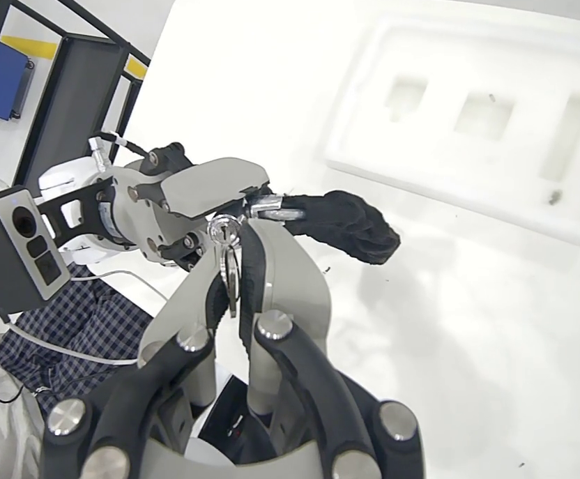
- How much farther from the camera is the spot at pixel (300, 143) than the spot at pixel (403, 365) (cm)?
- 7.2 centimeters
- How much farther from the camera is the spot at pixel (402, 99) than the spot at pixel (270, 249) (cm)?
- 33.7 centimeters
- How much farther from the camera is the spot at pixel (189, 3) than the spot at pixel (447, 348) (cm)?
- 17.7 centimeters
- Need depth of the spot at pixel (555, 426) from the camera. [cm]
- 37.9 centimeters
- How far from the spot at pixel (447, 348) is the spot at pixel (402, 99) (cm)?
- 31.8 centimeters
